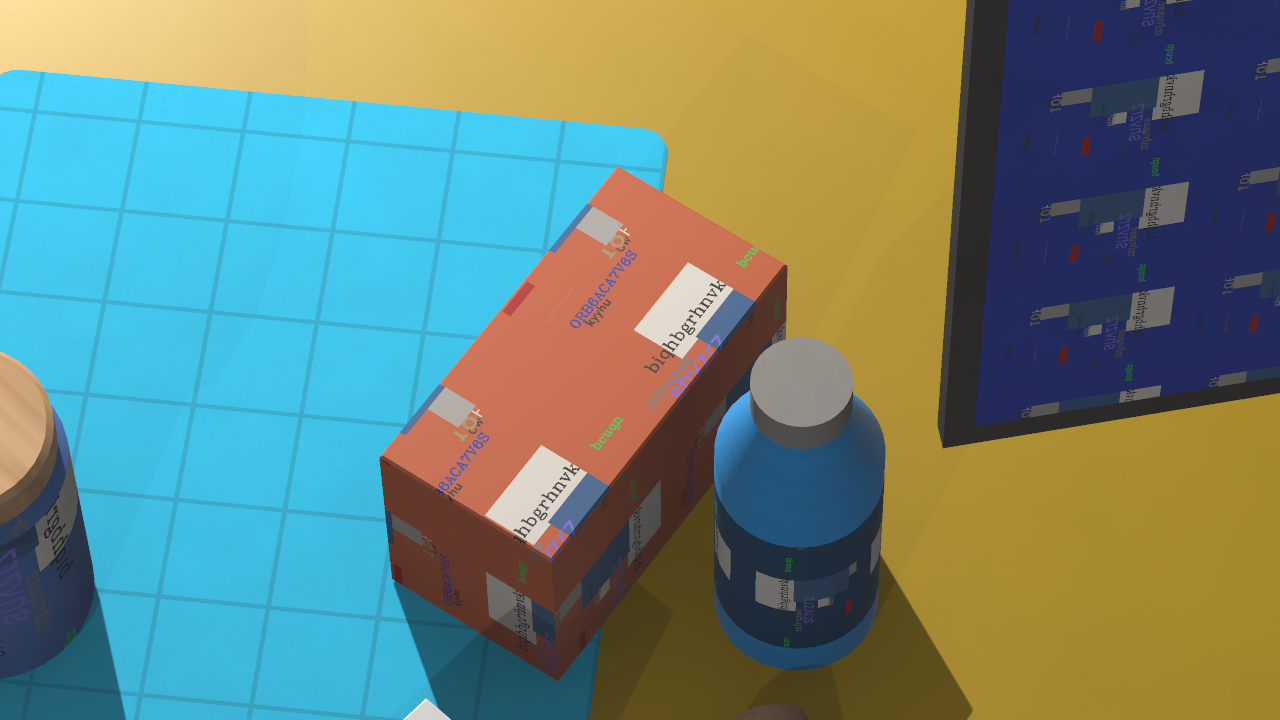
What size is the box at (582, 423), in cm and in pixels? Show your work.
Physical span ≈ 14.7 cm
Edges: (438, 607), (731, 233)
Span in the image = √((731 − 438)² + (607 − 233)²) = 475 px
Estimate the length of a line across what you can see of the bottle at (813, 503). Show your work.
Physical span ≈ 5.0 cm
Edges: (714, 500), (882, 506)
Span in the image = √((882 − 714)² + (506 − 500)²) = 168 px
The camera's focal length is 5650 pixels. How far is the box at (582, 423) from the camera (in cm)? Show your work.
Depth = focal length × physical span / span in the image = 5650 × 14.7 / 475 = 174.9 cm
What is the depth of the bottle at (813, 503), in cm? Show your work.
Depth = focal length × physical span / span in the image = 5650 × 5.0 / 168 = 168.2 cm
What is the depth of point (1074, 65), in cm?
149.1
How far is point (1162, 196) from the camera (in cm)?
155.7
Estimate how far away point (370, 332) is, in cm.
180.2
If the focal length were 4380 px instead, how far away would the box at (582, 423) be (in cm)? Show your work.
Depth = focal length × physical span / span in the image = 4380 × 14.7 / 475 = 135.5 cm
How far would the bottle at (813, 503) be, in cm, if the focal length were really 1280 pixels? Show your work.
Depth = focal length × physical span / span in the image = 1280 × 5.0 / 168 = 38.1 cm
